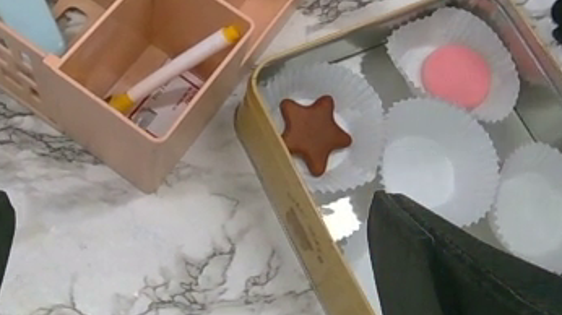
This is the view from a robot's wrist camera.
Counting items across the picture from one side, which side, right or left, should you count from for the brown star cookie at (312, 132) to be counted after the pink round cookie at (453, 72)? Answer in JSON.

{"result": "right"}

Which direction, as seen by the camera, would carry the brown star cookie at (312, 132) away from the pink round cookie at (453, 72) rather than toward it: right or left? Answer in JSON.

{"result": "left"}

